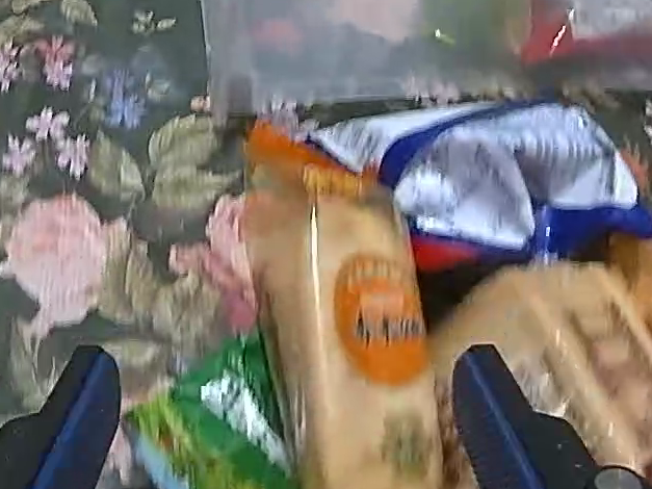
- Assuming grippers parked at each side edge of the image and the closer one picks things up, will the left gripper pick up the green packet located at (x=210, y=442)?
Options: no | yes
- yes
- Turn the image a quarter turn anticlockwise: which of the green packet located at (x=210, y=442) or the orange label located at (x=377, y=302) is then nearer the right-hand edge?
Options: the green packet | the orange label
- the green packet
- Between the claim that the orange label located at (x=377, y=302) is further left than the green packet located at (x=210, y=442) and the claim that the green packet located at (x=210, y=442) is further left than the orange label located at (x=377, y=302), which is mistaken, the first claim or the second claim?
Options: the second claim | the first claim
- the first claim
- If you crop this photo from the bottom edge upward, is the orange label located at (x=377, y=302) the last of the two to be cut away, compared with the green packet located at (x=210, y=442)?
Options: yes | no
- yes
